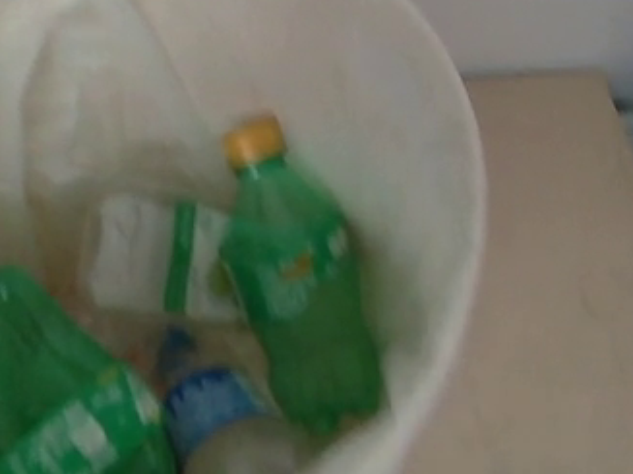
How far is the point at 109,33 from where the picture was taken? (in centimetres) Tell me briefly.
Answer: Estimated at 34.6 centimeters.
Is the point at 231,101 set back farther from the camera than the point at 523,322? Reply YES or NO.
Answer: NO
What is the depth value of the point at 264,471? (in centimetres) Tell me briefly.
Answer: About 35.4 centimeters.
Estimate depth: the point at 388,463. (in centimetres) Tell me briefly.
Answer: Roughly 18.8 centimeters from the viewpoint.
